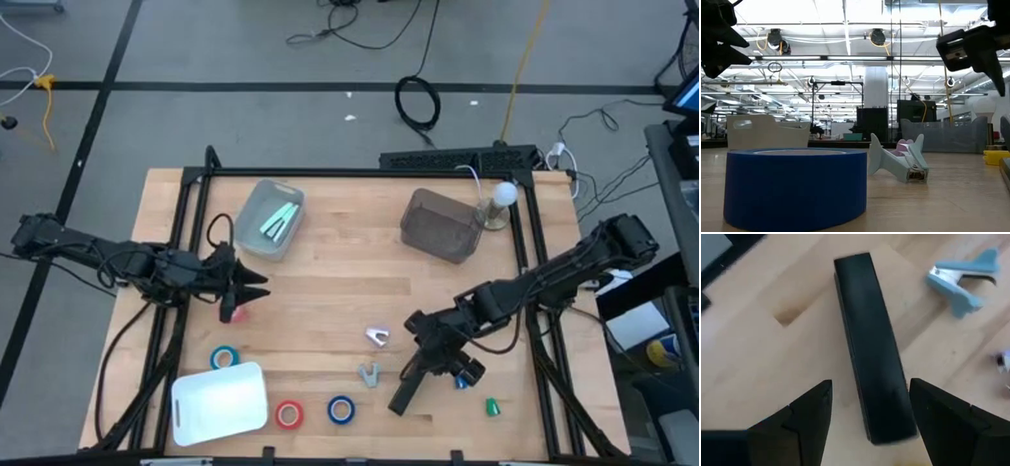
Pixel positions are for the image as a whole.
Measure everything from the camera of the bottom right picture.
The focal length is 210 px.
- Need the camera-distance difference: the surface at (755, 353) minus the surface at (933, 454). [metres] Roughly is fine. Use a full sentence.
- The offset in depth of the surface at (755, 353) relative to the surface at (933, 454) is 0.11 metres.
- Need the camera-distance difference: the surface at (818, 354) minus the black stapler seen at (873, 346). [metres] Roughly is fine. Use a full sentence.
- The offset in depth of the surface at (818, 354) relative to the black stapler seen at (873, 346) is 0.05 metres.
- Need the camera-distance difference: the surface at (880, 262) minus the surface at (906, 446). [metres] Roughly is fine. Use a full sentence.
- The offset in depth of the surface at (880, 262) relative to the surface at (906, 446) is 0.03 metres.
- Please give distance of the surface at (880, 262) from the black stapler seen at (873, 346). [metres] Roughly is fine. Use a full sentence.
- The segment joining the surface at (880, 262) and the black stapler seen at (873, 346) has a length of 0.11 metres.
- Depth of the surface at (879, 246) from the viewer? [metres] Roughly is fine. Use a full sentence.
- The z-distance from the camera to the surface at (879, 246) is 0.21 metres.
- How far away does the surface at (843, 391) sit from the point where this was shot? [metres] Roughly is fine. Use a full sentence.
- The surface at (843, 391) lies at roughly 0.18 metres from the camera.
